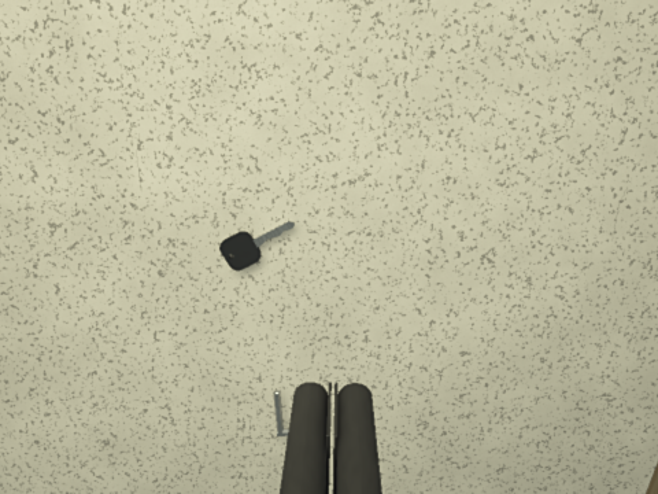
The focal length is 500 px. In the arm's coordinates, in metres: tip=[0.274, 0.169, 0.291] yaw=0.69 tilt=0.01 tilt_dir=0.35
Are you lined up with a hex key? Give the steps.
Hex key: at (278, 415)
Spot straight below the gripper: (333, 174)
Error right in the image ≈ -0.041 m
Error up in the image ≈ -0.198 m
Image right, in the arm's axes = (cos(yaw), sin(yaw)) = (cos(0.69), sin(0.69)) = (0.771, 0.637)
Image up, in the arm's axes = (-sin(yaw), cos(yaw)) = (-0.637, 0.771)
Move = error right * image right + error up * image up = -0.041 * (0.771, 0.637) + (-0.198) * (-0.637, 0.771) = (0.095, -0.179) m
New position = tip + move = (0.274, 0.169) + (0.095, -0.179) = (0.369, -0.010) m
Length of the move = sqrt(0.095^2 + (-0.179)^2) = 0.203 m
Lined up (within 0.02 m)? 0.203 >= 0.02, so no
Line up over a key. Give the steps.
Key: at (248, 246)
Spot straight below the gripper: (333, 174)
Error right in the image ≈ -0.060 m
Error up in the image ≈ -0.053 m
Image right, in the arm's axes = (cos(yaw), sin(yaw)) = (cos(0.69), sin(0.69)) = (0.771, 0.637)
Image up, in the arm's axes = (-sin(yaw), cos(yaw)) = (-0.637, 0.771)
Move = error right * image right + error up * image up = -0.060 * (0.771, 0.637) + (-0.053) * (-0.637, 0.771) = (-0.012, -0.079) m
New position = tip + move = (0.274, 0.169) + (-0.012, -0.079) = (0.262, 0.090) m
Length of the move = sqrt((-0.012)^2 + (-0.079)^2) = 0.080 m
Lined up before the move (within 0.02 m)? 0.080 >= 0.02, so no
